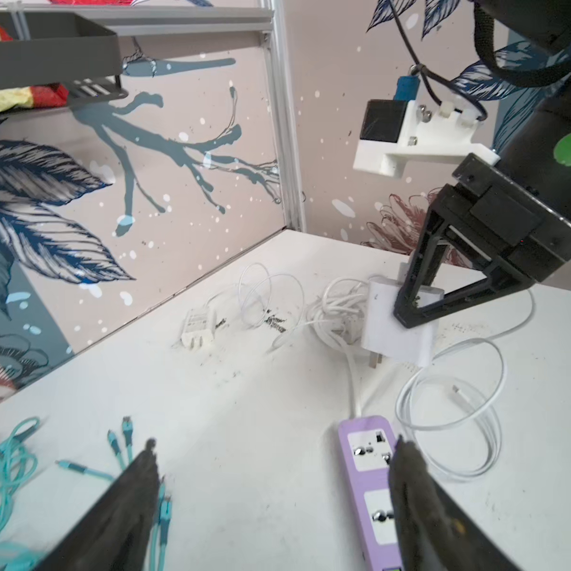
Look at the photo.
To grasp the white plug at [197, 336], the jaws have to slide left.
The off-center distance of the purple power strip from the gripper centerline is nine centimetres right.
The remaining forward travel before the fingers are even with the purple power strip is fourteen centimetres.
